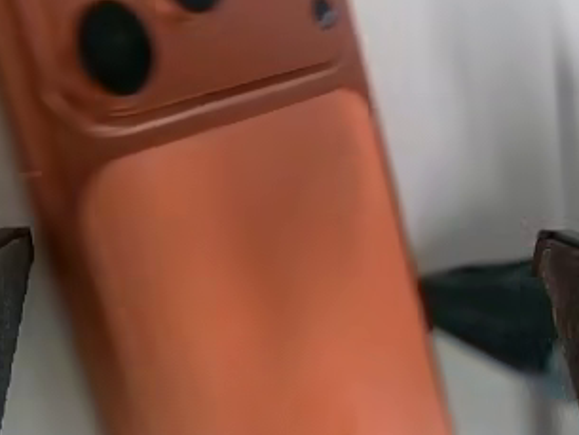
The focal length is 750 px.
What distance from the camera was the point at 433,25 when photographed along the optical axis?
0.184 metres

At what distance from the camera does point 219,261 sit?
0.361ft

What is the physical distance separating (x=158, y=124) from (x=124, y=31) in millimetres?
14

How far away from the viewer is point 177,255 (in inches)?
4.09

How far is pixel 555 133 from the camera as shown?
0.756 ft

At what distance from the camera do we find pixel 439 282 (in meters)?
0.158

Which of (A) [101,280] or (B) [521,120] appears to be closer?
(A) [101,280]

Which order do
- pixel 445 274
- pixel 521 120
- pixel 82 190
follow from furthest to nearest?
pixel 521 120 > pixel 445 274 > pixel 82 190

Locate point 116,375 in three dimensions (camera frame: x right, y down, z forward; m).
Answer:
(-0.023, 0.021, 0.098)

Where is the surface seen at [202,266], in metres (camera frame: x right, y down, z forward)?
(-0.013, 0.007, 0.107)

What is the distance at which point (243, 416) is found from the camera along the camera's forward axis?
11.2cm

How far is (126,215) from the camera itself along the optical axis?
9.8cm

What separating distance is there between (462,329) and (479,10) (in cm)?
9.1

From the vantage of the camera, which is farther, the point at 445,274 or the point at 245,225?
the point at 445,274

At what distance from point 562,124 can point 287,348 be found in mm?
149

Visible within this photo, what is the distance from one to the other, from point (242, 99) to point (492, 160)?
105 mm

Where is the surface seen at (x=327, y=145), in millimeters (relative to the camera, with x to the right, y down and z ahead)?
(6, -12, 131)

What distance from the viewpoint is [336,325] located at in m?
0.131

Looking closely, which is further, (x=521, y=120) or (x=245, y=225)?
(x=521, y=120)

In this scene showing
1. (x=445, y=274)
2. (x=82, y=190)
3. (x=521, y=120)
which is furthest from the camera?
(x=521, y=120)

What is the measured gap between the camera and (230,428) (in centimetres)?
11.0

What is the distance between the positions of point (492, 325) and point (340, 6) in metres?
0.070

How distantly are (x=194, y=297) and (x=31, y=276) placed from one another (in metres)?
0.023
